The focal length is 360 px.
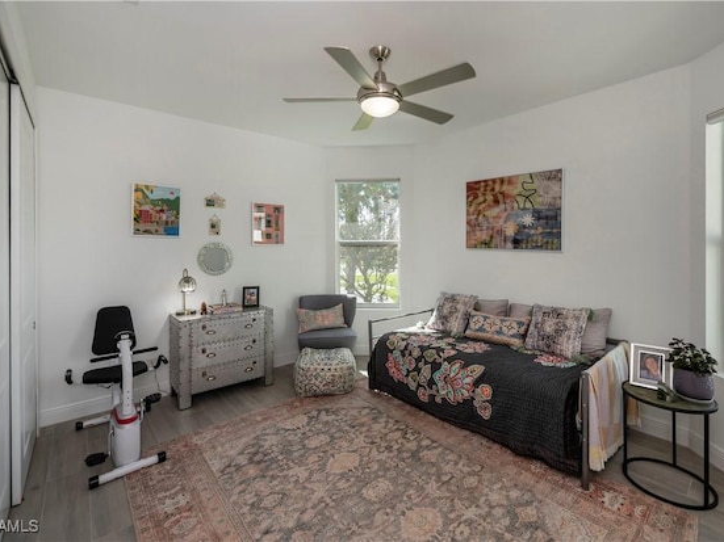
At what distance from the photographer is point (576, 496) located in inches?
80.5

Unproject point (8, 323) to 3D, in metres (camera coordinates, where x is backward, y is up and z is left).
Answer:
(-2.02, -0.29, 1.93)

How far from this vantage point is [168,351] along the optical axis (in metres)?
3.62

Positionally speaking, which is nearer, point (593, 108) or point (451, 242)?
point (593, 108)

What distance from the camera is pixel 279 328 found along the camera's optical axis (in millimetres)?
4473

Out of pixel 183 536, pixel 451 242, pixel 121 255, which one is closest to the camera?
pixel 183 536

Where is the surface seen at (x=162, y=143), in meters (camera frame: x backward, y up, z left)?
(-3.56, 1.24, 1.94)

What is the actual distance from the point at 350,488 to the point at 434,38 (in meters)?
2.83

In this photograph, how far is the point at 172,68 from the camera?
2707 mm

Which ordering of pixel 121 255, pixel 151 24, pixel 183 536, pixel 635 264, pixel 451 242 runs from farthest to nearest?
pixel 451 242, pixel 121 255, pixel 635 264, pixel 151 24, pixel 183 536

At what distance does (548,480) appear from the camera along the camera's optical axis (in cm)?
219

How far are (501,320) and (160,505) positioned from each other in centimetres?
286

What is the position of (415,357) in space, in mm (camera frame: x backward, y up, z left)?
(-3162, -769, -484)

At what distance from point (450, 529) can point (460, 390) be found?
3.57 feet

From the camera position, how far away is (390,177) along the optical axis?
4.66m

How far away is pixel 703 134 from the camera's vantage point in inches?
95.0

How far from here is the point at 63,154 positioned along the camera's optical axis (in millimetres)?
3092

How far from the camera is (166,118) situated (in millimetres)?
3565

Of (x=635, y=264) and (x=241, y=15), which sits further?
(x=635, y=264)

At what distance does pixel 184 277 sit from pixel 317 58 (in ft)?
7.94

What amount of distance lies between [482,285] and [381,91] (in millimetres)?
2508

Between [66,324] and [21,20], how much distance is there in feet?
7.25

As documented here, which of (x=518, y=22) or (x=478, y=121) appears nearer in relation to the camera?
(x=518, y=22)
